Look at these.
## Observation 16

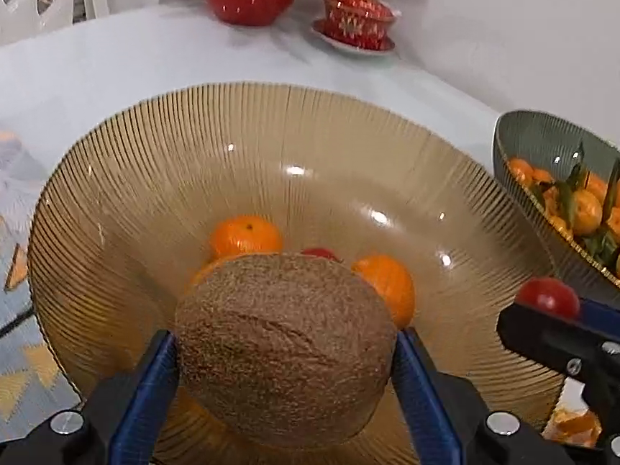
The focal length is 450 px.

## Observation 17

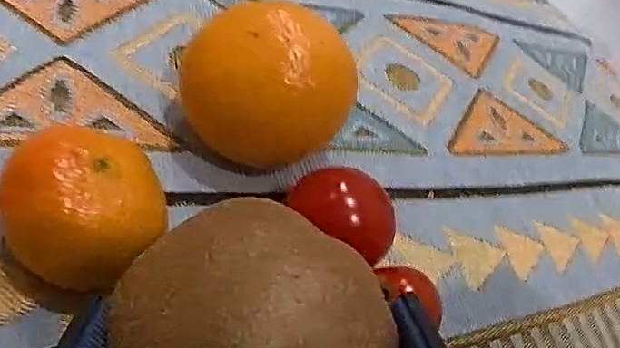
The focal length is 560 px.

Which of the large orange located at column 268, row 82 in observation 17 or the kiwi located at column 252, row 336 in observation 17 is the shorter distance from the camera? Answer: Should be the kiwi.
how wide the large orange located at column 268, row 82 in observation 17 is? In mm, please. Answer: Something like 59 mm.
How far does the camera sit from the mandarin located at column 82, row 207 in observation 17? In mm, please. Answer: About 125 mm from the camera.
